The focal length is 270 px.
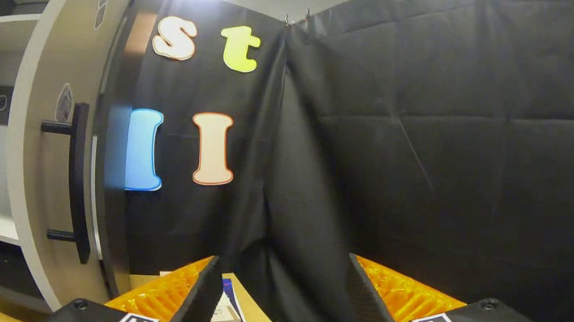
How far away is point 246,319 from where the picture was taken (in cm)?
64.6

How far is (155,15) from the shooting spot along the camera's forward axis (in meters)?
0.520

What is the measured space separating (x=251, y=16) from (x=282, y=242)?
4.000 feet

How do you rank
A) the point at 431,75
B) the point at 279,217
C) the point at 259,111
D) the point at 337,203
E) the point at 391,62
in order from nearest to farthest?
the point at 431,75, the point at 391,62, the point at 337,203, the point at 279,217, the point at 259,111

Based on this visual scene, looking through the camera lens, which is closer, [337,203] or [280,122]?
[337,203]

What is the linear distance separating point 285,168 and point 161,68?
26.20 inches

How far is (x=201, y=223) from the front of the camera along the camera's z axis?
0.959m

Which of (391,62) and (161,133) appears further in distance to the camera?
(161,133)

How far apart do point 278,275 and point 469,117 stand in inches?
37.61

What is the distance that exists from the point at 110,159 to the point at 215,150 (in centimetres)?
63.9

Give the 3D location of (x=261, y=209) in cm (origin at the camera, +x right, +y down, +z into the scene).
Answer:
(-10.8, 24.0, 109.9)

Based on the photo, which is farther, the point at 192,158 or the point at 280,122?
the point at 280,122

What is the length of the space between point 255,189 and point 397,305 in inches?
41.23

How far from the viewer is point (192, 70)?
936 millimetres

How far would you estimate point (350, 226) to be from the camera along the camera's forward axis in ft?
2.581

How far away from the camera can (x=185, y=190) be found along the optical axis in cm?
91.6

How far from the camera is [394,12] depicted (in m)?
0.696

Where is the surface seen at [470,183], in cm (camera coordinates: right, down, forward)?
(42.3, 6.5, 49.0)

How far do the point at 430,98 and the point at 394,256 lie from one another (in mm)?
497

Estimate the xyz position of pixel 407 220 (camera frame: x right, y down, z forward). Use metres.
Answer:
(0.317, 0.179, 0.614)

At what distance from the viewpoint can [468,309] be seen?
2.50 inches

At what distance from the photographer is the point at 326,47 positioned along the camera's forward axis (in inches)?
37.67

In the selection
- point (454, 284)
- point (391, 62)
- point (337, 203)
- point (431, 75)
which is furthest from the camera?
point (337, 203)
